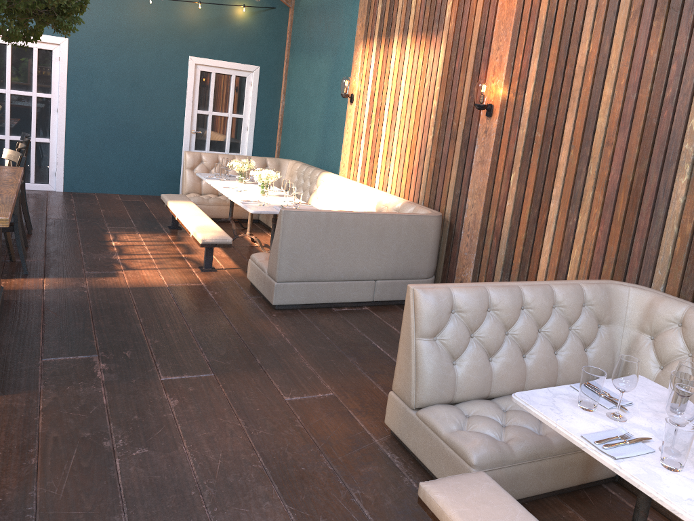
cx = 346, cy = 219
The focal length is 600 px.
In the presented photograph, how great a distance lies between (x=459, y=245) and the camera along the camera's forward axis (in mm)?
5592

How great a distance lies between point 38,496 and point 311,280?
2837mm

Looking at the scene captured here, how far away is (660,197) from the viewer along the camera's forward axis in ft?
12.3

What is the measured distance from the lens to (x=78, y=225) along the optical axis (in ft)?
23.0

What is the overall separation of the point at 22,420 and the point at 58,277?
2385mm

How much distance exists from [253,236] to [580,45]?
4.04m

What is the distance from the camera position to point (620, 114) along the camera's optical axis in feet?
13.3

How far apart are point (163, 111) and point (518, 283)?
728cm

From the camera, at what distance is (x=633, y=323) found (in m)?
3.63

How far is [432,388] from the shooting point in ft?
9.90

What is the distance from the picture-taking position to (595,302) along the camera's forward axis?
3.58 meters

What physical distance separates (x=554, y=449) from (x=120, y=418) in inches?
85.7

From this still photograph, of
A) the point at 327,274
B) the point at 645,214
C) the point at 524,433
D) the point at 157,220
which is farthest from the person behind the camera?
the point at 157,220

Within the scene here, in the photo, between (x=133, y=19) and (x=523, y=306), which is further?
(x=133, y=19)

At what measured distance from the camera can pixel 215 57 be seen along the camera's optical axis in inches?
372

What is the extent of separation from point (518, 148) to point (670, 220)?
1.48 metres

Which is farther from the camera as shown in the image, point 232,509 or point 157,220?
point 157,220

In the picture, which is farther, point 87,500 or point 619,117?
point 619,117

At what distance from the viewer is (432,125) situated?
602 cm

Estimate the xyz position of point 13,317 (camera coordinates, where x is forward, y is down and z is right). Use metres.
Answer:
(4.21, 0.69, -2.35)

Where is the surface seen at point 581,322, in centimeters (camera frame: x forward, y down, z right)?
(353, 60, 138)

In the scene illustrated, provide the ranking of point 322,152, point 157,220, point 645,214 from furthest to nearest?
point 322,152, point 157,220, point 645,214

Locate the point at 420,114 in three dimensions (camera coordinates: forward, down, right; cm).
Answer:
(623, -109, 76)
